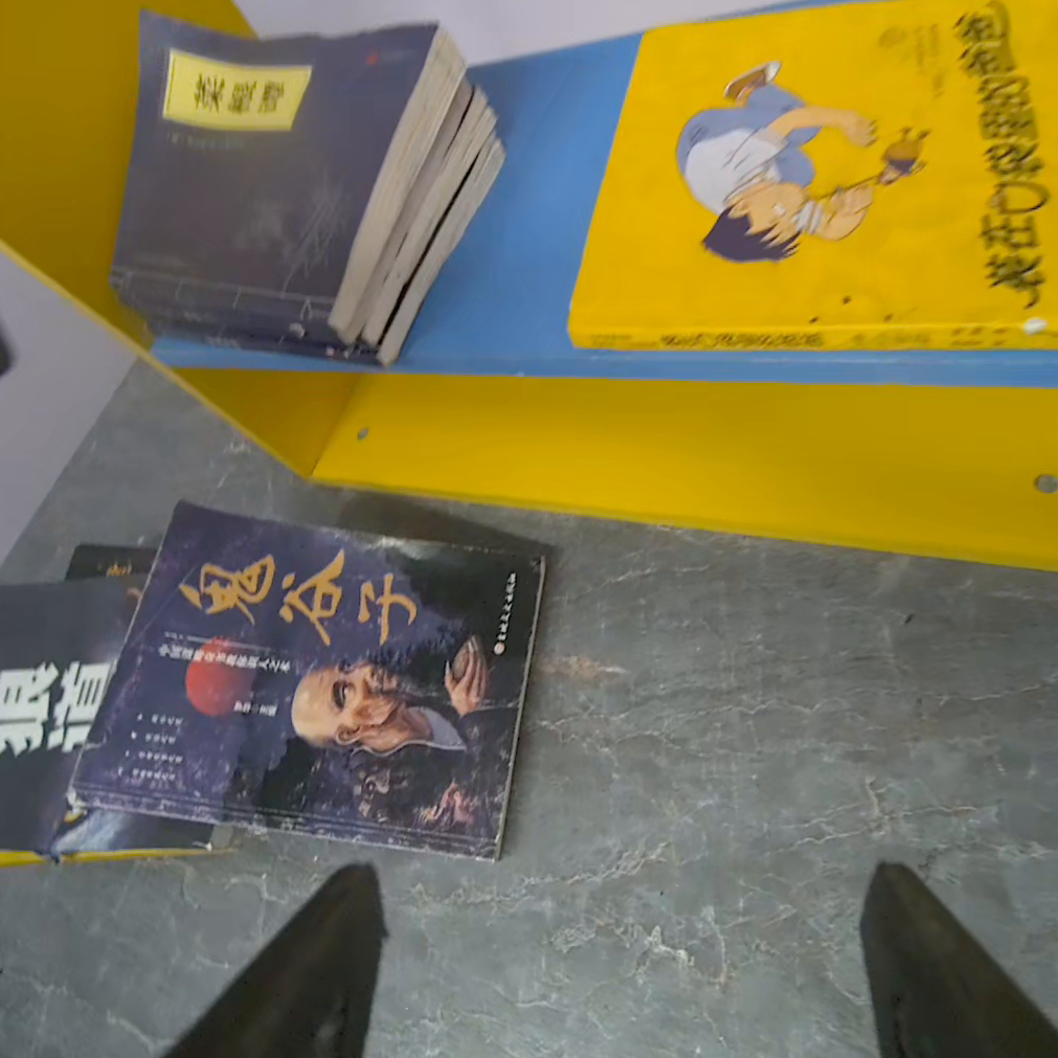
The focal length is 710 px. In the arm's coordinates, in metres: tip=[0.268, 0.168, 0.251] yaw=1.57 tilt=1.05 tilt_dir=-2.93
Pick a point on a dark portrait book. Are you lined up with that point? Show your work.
Dark portrait book: pixel (325, 658)
Going straight down, the gripper lands at: (815, 941)
Error right in the image ≈ -0.233 m
Error up in the image ≈ 0.126 m
Image right, in the arm's axes = (cos(yaw), sin(yaw)) = (cos(1.57), sin(1.57)) = (0.001, 1.000)
Image up, in the arm's axes = (-sin(yaw), cos(yaw)) = (-1.000, 0.001)
Move = error right × image right + error up × image up = -0.233 × (0.001, 1.000) + 0.126 × (-1.000, 0.001) = (-0.126, -0.233) m
Target = tip + move = (0.268, 0.168) + (-0.126, -0.233) = (0.142, -0.065) m
Length of the move = √((-0.126)² + (-0.233)²) = 0.265 m
Lined up (within 0.02 m)? 0.265 ≥ 0.02, so no
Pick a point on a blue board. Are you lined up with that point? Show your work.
Blue board: pixel (493, 318)
Going straight down, the gripper lands at: (815, 941)
Error right in the image ≈ -0.089 m
Error up in the image ≈ 0.222 m
Image right, in the arm's axes = (cos(yaw), sin(yaw)) = (cos(1.57), sin(1.57)) = (0.001, 1.000)
Image up, in the arm's axes = (-sin(yaw), cos(yaw)) = (-1.000, 0.001)
Move = error right × image right + error up × image up = -0.089 × (0.001, 1.000) + 0.222 × (-1.000, 0.001) = (-0.222, -0.089) m
Target = tip + move = (0.268, 0.168) + (-0.222, -0.089) = (0.046, 0.079) m
Length of the move = √((-0.222)² + (-0.089)²) = 0.239 m
Lined up (within 0.02 m)? 0.239 ≥ 0.02, so no
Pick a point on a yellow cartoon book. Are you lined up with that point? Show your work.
Yellow cartoon book: pixel (946, 170)
Going straight down, the gripper lands at: (815, 941)
Error right in the image ≈ 0.094 m
Error up in the image ≈ 0.208 m
Image right, in the arm's axes = (cos(yaw), sin(yaw)) = (cos(1.57), sin(1.57)) = (0.001, 1.000)
Image up, in the arm's axes = (-sin(yaw), cos(yaw)) = (-1.000, 0.001)
Move = error right × image right + error up × image up = 0.094 × (0.001, 1.000) + 0.208 × (-1.000, 0.001) = (-0.208, 0.094) m
Target = tip + move = (0.268, 0.168) + (-0.208, 0.094) = (0.060, 0.262) m
Length of the move = √((-0.208)² + 0.094²) = 0.228 m
Lined up (within 0.02 m)? 0.228 ≥ 0.02, so no
